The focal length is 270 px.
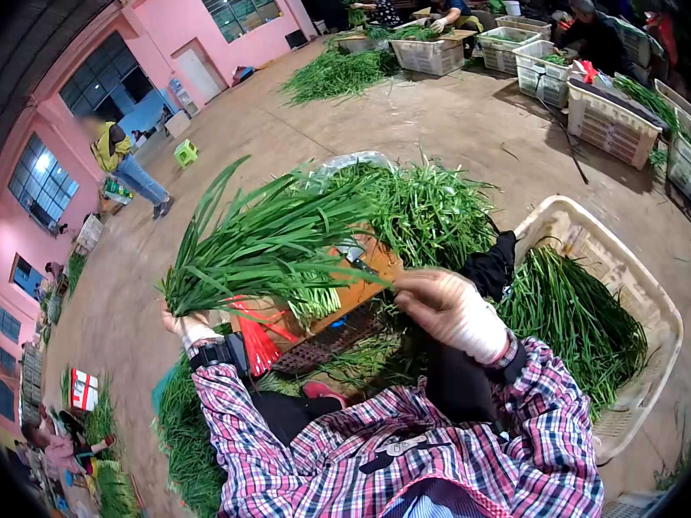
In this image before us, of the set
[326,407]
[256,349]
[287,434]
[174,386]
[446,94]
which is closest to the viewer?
[287,434]

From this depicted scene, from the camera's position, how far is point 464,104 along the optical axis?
1.510 m

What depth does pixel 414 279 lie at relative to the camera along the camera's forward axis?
1.020ft

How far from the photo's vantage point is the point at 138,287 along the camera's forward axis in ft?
5.853

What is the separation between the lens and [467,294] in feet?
0.941

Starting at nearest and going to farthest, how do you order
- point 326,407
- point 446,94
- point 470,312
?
point 470,312 → point 326,407 → point 446,94

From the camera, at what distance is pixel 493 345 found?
0.883ft

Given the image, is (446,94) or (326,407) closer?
(326,407)

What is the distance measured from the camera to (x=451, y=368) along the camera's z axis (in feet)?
1.532

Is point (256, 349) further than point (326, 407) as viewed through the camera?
Yes

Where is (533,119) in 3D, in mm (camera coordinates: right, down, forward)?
(1234, -896, 1223)

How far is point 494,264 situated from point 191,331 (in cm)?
66.3

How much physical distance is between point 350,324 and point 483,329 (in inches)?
25.57

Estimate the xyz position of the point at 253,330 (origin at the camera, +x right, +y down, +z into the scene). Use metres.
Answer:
(-0.293, 0.230, 0.795)

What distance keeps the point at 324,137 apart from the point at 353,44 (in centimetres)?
166.3

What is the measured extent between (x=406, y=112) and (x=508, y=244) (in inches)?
57.97

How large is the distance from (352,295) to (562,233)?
722mm

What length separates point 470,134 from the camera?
1.335 meters

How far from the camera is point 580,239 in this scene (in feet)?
1.949

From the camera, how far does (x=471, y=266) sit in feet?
2.025

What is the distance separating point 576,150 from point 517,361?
5.045ft

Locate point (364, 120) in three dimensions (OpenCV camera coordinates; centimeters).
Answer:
(14.4, -105.7, 182.6)
